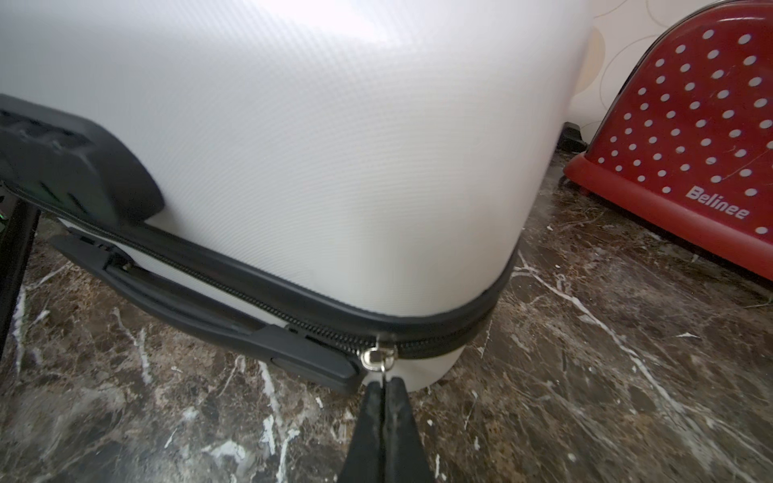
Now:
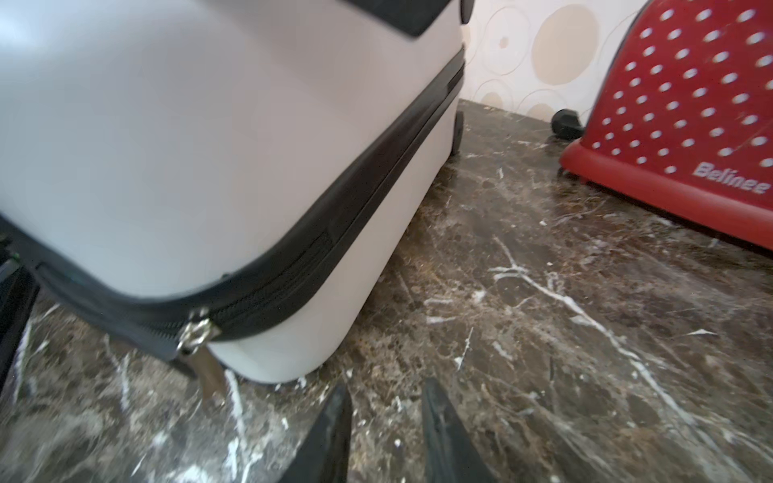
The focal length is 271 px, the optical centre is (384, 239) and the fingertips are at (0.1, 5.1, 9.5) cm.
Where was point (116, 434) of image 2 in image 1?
[141, 408]
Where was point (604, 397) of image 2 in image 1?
[609, 387]
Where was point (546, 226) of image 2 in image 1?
[553, 231]
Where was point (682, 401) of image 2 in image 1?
[673, 393]
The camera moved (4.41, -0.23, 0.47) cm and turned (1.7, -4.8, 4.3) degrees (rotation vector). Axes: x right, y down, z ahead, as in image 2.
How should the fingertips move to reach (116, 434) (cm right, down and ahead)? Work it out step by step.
In image 1: (141, 408)
Lens distortion: small
Without the rotation = (141, 408) rotated by (-1.7, 4.8, -4.3) degrees = (188, 424)
Shift in x = 188 - 116 = 72 px
Pixels from centre = 188 - 384 = -196 px
Depth = (focal length × move right - pixels from centre × move ahead) / shift = (271 × 4.41 - (-196) × 0.47) / 72 = (1195.11 - (-92.12)) / 72 = 1287.23 / 72 = 17.9 cm
Right of the camera ≈ -17.8 cm
Down from the camera ≈ 12.1 cm
From the fingertips = (right, down, depth) - fingertips = (-17.8, 12.1, 17.9) - (0.1, 5.1, 9.5) = (-17.9, 7.0, 8.4) cm
Between the fingers? no
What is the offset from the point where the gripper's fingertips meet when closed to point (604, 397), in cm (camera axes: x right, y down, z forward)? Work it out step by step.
In image 1: (609, 387)
Lens distortion: small
Without the rotation = (609, 387) rotated by (-1.7, 4.8, -4.3) degrees = (667, 390)
Shift in x = 667 - 604 = 63 px
Pixels from centre = 667 - 384 = 283 px
Depth = (focal length × move right - pixels from centre × move ahead) / shift = (271 × 4.41 - 283 × 0.47) / 63 = (1195.11 - 133.01) / 63 = 1062.1 / 63 = 16.9 cm
Right of the camera ≈ 13.7 cm
Down from the camera ≈ 9.2 cm
From the fingertips = (right, down, depth) - fingertips = (13.7, 9.2, 16.9) - (0.1, 5.1, 9.5) = (13.6, 4.1, 7.4) cm
Between the fingers? no
